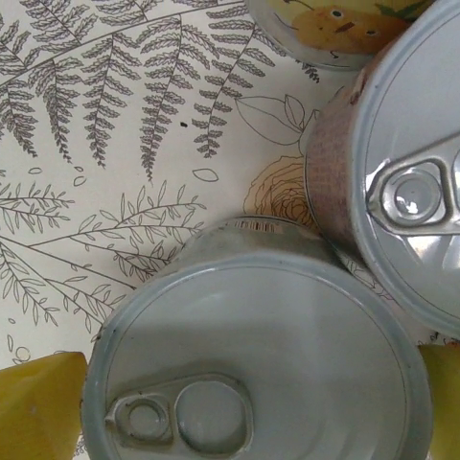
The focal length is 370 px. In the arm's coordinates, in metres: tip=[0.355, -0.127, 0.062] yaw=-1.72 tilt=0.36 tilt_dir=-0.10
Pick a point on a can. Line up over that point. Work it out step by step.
Can: at (254, 352)
Where the gripper would land: (249, 367)
Error right in the picture ≈ 0.002 m
Error up in the picture ≈ 0.009 m
Picture right, in the arm's axes = (cos(yaw), sin(yaw)) = (cos(-1.72), sin(-1.72)) = (-0.149, -0.989)
Picture up, in the arm's axes = (-sin(yaw), cos(yaw)) = (0.989, -0.149)
Move = error right × picture right + error up × picture up = 0.002 × (-0.149, -0.989) + 0.009 × (0.989, -0.149) = (0.009, -0.003) m
Goal = tip + move = (0.355, -0.127) + (0.009, -0.003) = (0.364, -0.130) m
Length of the move = √(0.009² + (-0.003)²) = 0.009 m
Lined up before moving (within 0.02 m)? 0.009 < 0.02, so yes
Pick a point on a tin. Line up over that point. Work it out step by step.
Tin: at (335, 34)
Where the gripper would land: (249, 367)
Error right in the picture ≈ 0.025 m
Error up in the picture ≈ 0.087 m
Picture right, in the arm's axes = (cos(yaw), sin(yaw)) = (cos(-1.72), sin(-1.72)) = (-0.149, -0.989)
Picture up, in the arm's axes = (-sin(yaw), cos(yaw)) = (0.989, -0.149)
Move = error right × picture right + error up × picture up = 0.025 × (-0.149, -0.989) + 0.087 × (0.989, -0.149) = (0.082, -0.038) m
Goal = tip + move = (0.355, -0.127) + (0.082, -0.038) = (0.437, -0.165) m
Length of the move = √(0.082² + (-0.038)²) = 0.090 m
Lined up before moving (within 0.02 m)? 0.090 ≥ 0.02, so no
